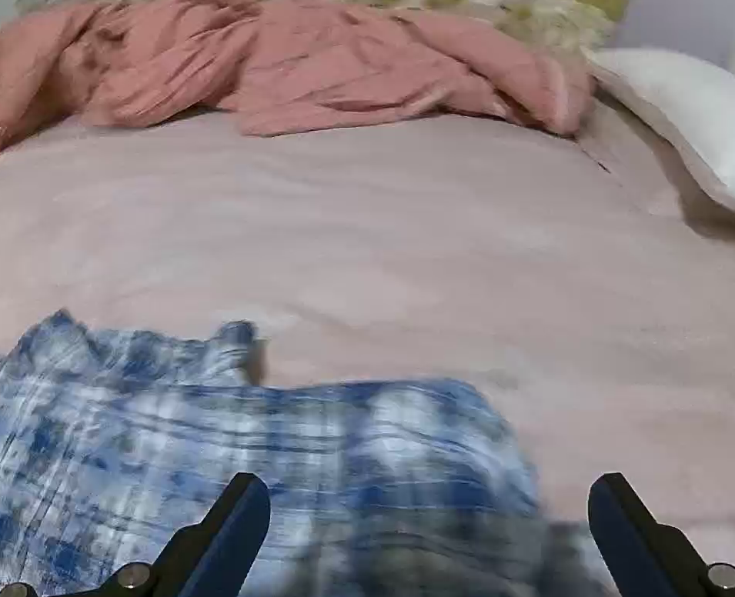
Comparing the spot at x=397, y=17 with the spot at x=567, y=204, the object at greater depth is the spot at x=397, y=17.
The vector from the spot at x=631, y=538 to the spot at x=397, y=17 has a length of 1073 mm.
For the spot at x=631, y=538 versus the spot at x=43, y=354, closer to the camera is the spot at x=631, y=538.
